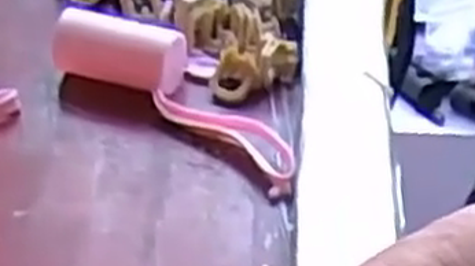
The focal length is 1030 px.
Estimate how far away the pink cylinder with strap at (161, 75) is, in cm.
50.0
